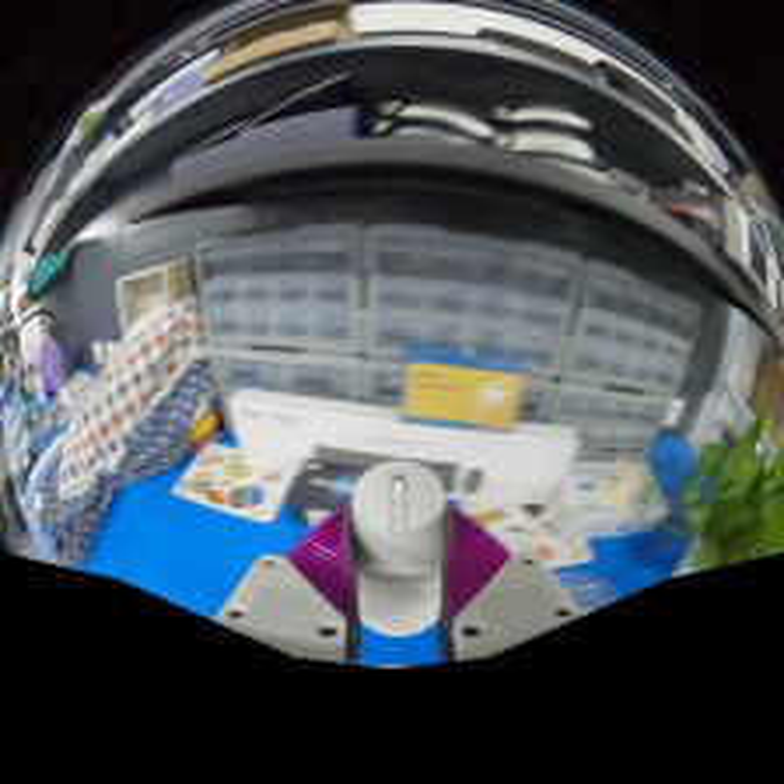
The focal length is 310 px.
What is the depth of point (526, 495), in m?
0.43
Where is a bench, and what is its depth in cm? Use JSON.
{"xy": [159, 533], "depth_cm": 33.0}
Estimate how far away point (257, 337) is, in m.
0.45
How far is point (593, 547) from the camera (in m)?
0.35
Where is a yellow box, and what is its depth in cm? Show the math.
Position in the image: (460, 393)
Opposite edges: (403, 381), (518, 395)
Size in pixels = √((518 - 403)² + (395 - 381)²) = 116 px
Real size ≈ 14.3 cm
Depth = focal length · real size / size in pixels = 310 · 14.3 / 116 = 38.2 cm
